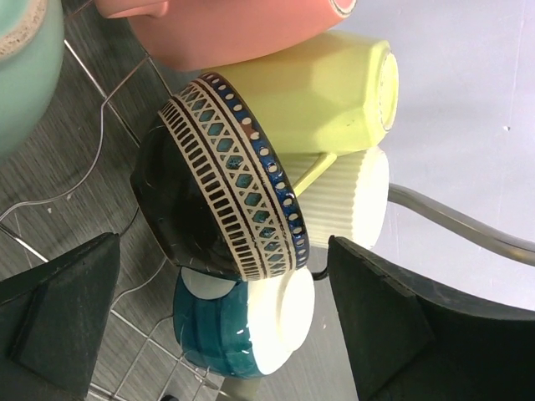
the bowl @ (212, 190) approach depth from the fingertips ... 1.4 cm
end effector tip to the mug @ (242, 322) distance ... 8.4 cm
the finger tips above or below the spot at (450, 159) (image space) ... below
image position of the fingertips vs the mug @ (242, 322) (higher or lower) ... higher
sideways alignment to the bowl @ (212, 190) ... 0.4 cm left
